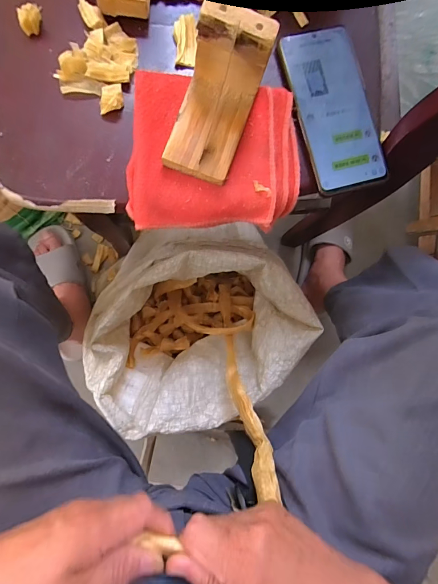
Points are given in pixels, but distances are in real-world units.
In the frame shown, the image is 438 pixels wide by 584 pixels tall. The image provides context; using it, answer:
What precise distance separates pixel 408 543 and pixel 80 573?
0.874ft

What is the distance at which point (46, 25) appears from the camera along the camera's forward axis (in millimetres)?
327

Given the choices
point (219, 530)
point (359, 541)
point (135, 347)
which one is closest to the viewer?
point (219, 530)

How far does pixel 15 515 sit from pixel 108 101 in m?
0.374

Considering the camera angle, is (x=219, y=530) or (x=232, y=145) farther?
(x=232, y=145)

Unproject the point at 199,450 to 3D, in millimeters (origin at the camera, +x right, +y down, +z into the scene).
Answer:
(-44, 355, 762)

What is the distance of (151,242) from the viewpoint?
0.617 metres

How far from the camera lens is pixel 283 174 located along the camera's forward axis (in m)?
0.337

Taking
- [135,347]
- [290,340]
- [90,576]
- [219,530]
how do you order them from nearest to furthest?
[90,576], [219,530], [290,340], [135,347]

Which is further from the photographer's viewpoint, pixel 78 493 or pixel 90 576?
pixel 78 493

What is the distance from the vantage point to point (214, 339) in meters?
0.605

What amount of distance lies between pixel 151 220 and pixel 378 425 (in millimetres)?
290

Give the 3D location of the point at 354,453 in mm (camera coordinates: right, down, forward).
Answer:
(131, 156, 330)

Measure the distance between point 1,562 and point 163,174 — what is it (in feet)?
1.021

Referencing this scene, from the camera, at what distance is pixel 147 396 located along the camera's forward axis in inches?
21.26

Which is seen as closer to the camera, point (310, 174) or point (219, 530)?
point (219, 530)

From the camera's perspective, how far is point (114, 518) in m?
0.238

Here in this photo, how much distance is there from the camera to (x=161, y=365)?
0.586 m

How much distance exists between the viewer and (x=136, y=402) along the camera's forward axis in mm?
528

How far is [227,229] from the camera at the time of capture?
618mm

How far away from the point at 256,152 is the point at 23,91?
0.740 ft

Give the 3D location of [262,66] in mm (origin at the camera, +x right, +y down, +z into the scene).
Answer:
(36, -184, 278)

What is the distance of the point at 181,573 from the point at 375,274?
0.473 m
